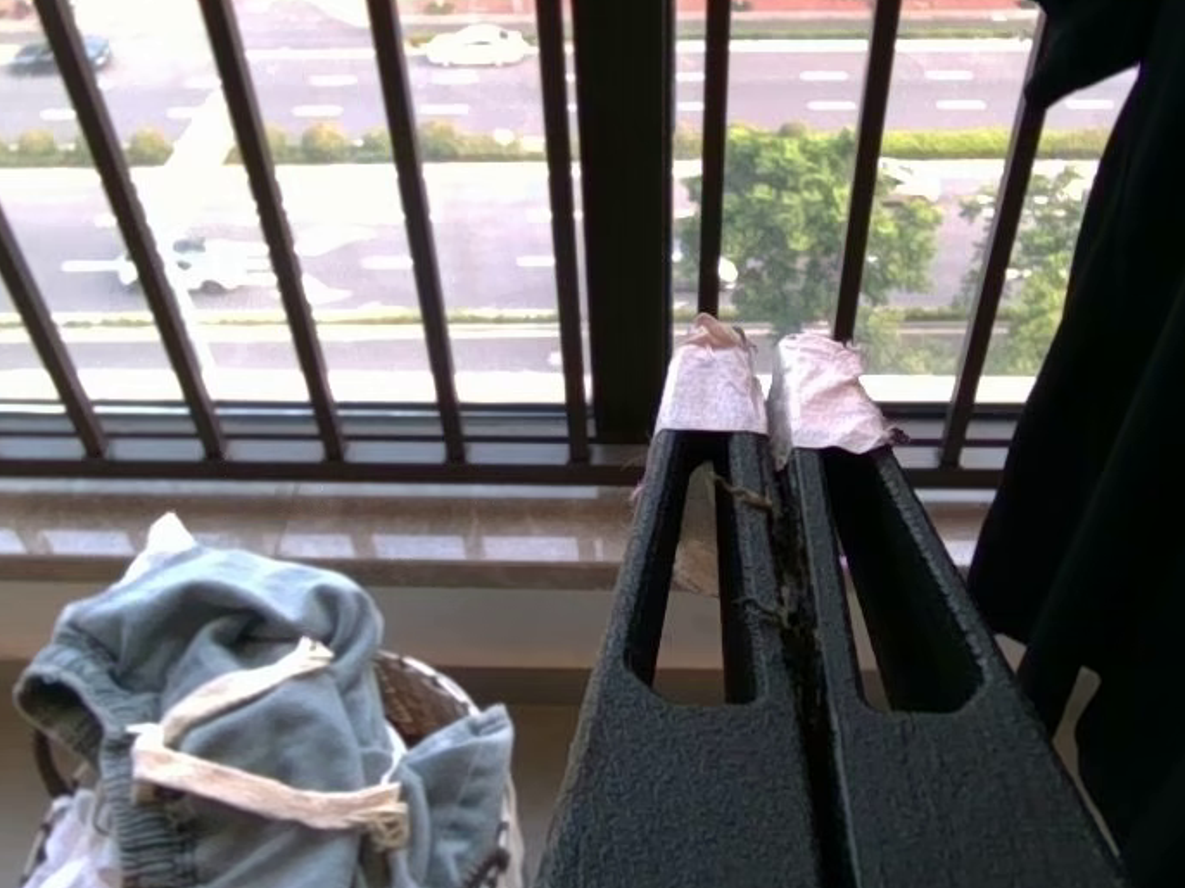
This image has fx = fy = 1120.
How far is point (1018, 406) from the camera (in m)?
1.16
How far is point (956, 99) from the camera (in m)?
0.91
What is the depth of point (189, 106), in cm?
92.8
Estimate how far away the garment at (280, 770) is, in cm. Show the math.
Real size ≈ 29.1 cm
Opposite edges: (98, 769), (506, 773)
Size in the image = sqrt((506 - 98)^2 + (773 - 769)^2) = 408 px
Distance = focal length * real size / size in the image = 1120 * 29.1 / 408 = 79.9 cm
